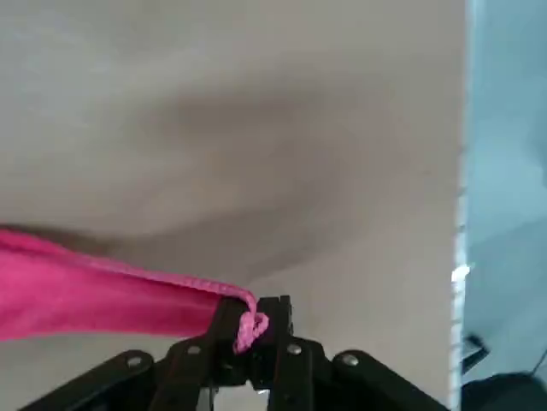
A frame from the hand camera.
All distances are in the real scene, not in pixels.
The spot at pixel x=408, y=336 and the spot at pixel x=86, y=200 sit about 326mm from each other.
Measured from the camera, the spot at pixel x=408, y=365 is 363mm away.
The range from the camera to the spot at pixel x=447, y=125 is 260mm.
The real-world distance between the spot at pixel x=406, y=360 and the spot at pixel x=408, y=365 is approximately 10mm.
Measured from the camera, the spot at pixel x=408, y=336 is 346mm away.
